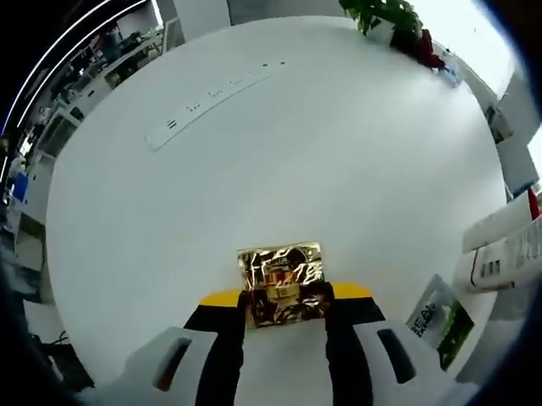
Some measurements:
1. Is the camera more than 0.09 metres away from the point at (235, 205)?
Yes.
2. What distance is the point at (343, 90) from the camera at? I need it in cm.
22.4 centimetres.
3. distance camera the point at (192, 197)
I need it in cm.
16.4 centimetres.
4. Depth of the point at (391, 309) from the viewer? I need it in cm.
11.4 centimetres.
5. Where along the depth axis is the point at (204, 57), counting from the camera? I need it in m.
0.318 metres.
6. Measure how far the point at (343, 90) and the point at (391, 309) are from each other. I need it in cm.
29.1 centimetres.
